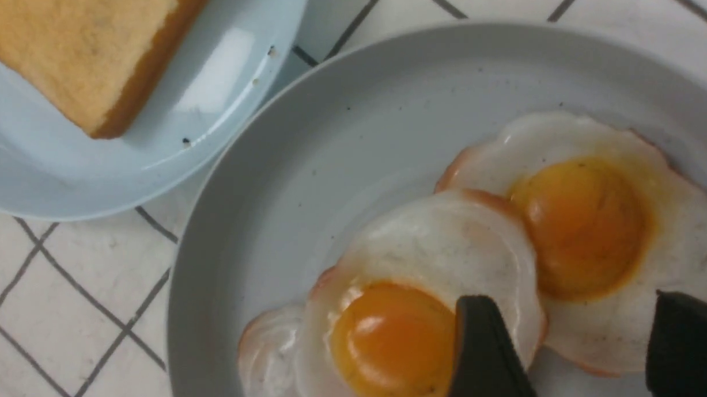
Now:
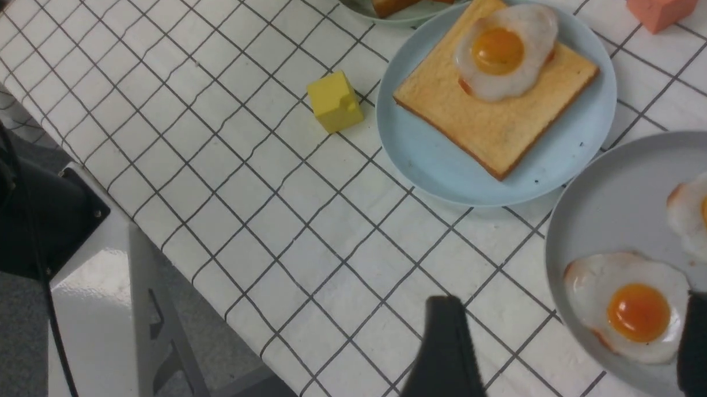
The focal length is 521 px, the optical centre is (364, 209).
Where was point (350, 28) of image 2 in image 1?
out of view
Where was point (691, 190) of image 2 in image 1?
[484, 166]
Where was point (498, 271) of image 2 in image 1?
[126, 334]
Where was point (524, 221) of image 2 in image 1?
[164, 232]
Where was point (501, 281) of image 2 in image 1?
[131, 354]
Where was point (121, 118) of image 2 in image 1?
out of view
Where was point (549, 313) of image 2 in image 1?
out of view
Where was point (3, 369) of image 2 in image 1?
out of view
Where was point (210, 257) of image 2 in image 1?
out of view
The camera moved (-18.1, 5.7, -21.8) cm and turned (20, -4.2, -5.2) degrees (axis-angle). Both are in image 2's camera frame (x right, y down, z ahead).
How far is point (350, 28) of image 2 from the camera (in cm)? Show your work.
Match in image 1: out of view, so can't triangulate
Depth ≈ 50.6 cm
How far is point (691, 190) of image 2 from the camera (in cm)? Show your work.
Match in image 1: (484, 166)
Lens distortion: small
Without the rotation = (484, 166) rotated by (-20, 4.2, 5.2) degrees = (526, 366)
Parallax in y = 366 - 190 = 176 px
Pixels from centre = 366 - 209 = 157 px
Depth = (focal length * move down - pixels from centre * move ahead) / parallax = (521 * 5.7 - 157 * (-21.8)) / 176 = (2969.7 - (-3422.6)) / 176 = 6392.3 / 176 = 36.3 cm
